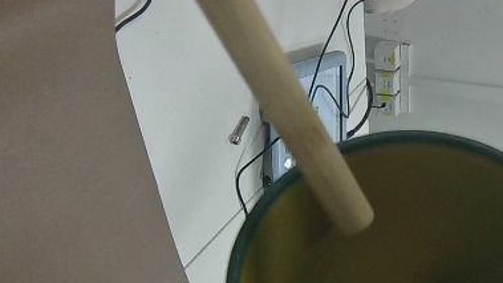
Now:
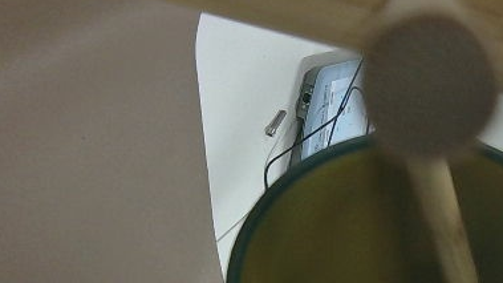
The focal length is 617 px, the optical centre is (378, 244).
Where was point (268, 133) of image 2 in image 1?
[233, 141]
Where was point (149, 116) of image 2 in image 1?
[73, 122]
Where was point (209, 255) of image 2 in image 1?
[172, 268]
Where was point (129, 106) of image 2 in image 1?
[47, 113]
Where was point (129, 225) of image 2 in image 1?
[70, 241]
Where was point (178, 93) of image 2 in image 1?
[104, 96]
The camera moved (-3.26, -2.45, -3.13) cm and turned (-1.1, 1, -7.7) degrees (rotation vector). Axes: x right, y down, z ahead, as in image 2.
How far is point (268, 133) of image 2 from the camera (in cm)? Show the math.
In image 1: (233, 141)
Lens distortion: small
Corrected for the turn = (233, 141) rotated by (1.1, -1, 7.7) degrees = (237, 109)
Parallax in x = 237 - 268 = -31 px
Pixels from centre = 237 - 378 = -141 px
Depth = (focal length × move right - pixels from centre × move ahead) / parallax = (617 × (-3.26) - (-141) × (-3.13)) / (-31) = (-2011.42 - 441.33) / (-31) = -2452.75 / (-31) = 79.1 cm
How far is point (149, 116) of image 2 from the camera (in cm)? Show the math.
In image 1: (73, 122)
Lens distortion: small
Corrected for the turn = (73, 122) rotated by (1.1, -1, 7.7) degrees = (78, 67)
Parallax in x = 78 - 149 = -71 px
Pixels from centre = 78 - 378 = -300 px
Depth = (focal length × move right - pixels from centre × move ahead) / parallax = (617 × (-3.26) - (-300) × (-3.13)) / (-71) = (-2011.42 - 939) / (-71) = -2950.42 / (-71) = 41.6 cm
